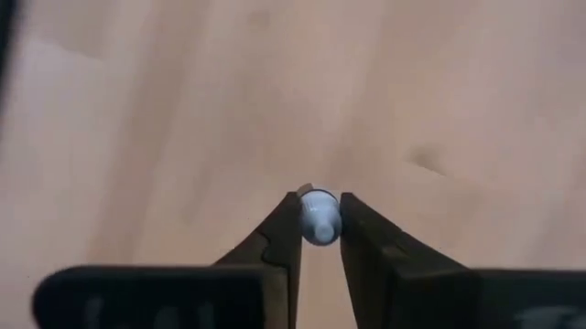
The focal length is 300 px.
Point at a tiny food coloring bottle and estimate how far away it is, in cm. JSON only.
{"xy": [320, 217], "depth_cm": 9.5}
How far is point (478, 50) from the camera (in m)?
0.167
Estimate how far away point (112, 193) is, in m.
0.171
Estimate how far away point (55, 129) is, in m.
0.165
